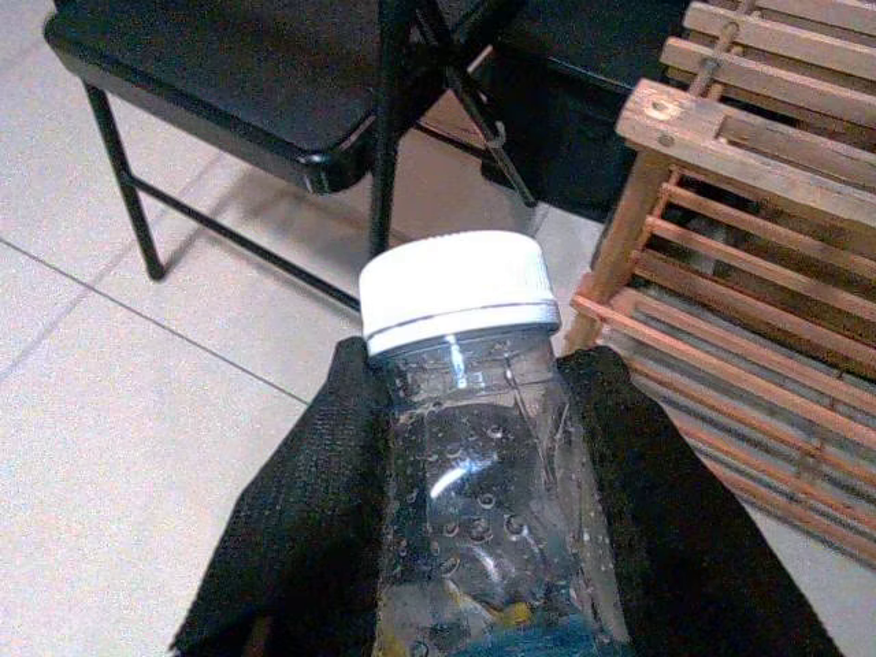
**Depth of the bottle from the viewer? (Unit: inches) Tell me briefly.**
3.0 inches or so.

**Give me the depth of the white cap. (Unit: inches) Tell me briefly.**
3.2 inches, roughly.

**How long would the white cap be if I held it up to a ruler? (Unit: inches) Tell me briefly.**
1.2 inches, roughly.

**Please compute the straight-line distance between the bottle at (497,568) and the white cap at (479,279). (Unit: inches) Tell me briefly.**
Just about 1.6 inches.

